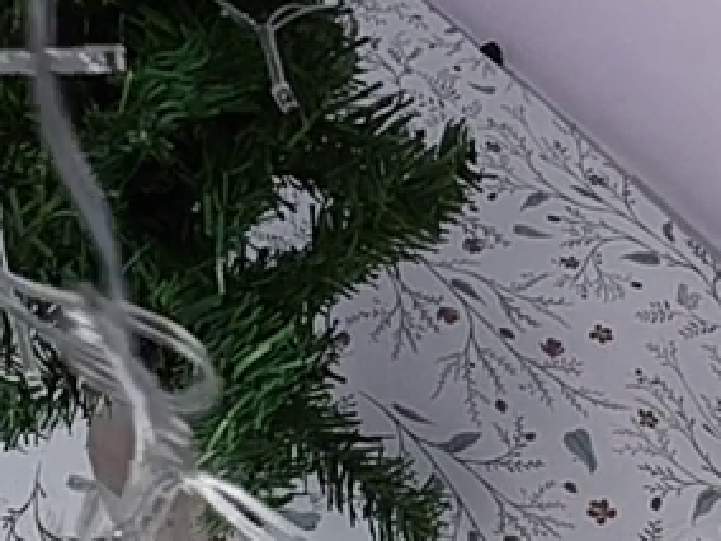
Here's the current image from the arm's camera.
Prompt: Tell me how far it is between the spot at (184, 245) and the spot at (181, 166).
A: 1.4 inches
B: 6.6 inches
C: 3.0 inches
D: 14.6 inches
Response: A: 1.4 inches

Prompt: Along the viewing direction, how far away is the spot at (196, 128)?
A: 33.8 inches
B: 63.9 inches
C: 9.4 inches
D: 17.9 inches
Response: C: 9.4 inches

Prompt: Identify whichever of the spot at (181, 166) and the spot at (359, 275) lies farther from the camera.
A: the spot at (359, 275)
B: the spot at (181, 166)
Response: A: the spot at (359, 275)

